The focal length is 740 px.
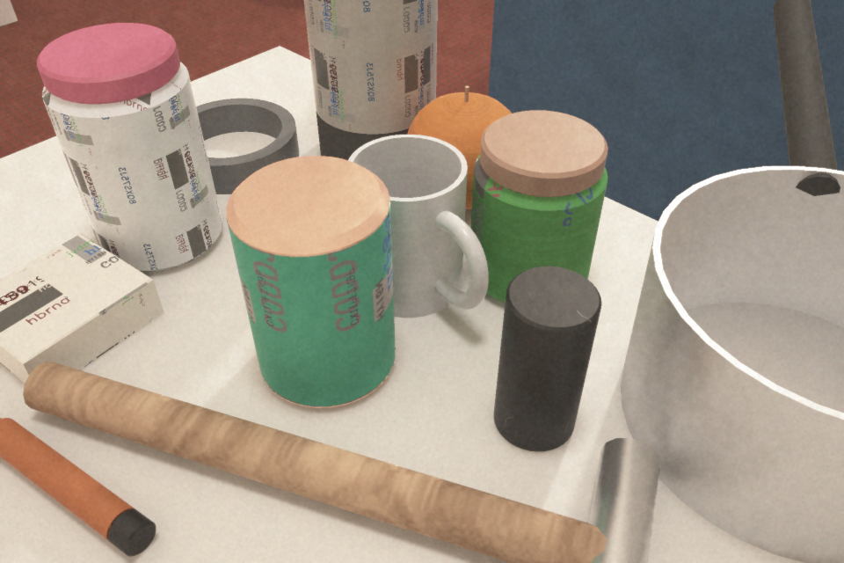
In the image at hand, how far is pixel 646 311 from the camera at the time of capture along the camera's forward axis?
334 millimetres

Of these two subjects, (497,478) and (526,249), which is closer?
(497,478)

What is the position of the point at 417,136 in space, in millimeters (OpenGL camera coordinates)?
(-3, 83, -422)

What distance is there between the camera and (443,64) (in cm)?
222.8

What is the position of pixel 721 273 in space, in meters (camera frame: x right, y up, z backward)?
(0.170, 0.005, -0.418)

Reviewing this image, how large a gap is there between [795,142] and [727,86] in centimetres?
42.6

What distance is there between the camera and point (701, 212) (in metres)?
0.38

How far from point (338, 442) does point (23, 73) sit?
2.26 m

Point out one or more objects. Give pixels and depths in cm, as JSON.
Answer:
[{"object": "box", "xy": [71, 307], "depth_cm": 39.8}]

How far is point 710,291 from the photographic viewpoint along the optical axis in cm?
42.6

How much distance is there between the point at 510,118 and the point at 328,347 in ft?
0.55

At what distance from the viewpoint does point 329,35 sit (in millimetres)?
468

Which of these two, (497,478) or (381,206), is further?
(497,478)

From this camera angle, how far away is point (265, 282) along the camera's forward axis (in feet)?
1.07

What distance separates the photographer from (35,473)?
33.7 cm

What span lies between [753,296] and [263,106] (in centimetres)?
37.3

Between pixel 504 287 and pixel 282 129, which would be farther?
pixel 282 129

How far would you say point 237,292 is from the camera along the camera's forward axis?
44.7 cm
